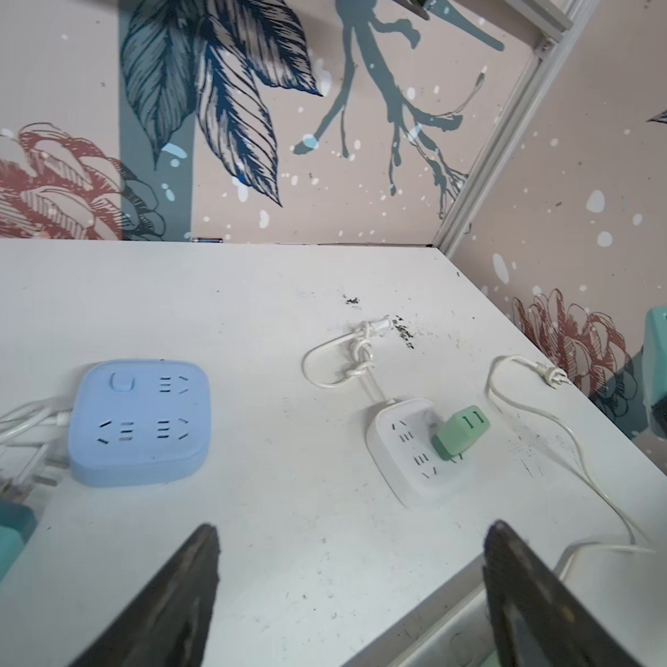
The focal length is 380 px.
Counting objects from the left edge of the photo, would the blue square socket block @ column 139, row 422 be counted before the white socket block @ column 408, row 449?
yes
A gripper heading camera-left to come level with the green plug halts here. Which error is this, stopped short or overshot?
overshot
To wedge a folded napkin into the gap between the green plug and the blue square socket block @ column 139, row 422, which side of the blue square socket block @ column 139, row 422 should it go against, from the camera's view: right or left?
right
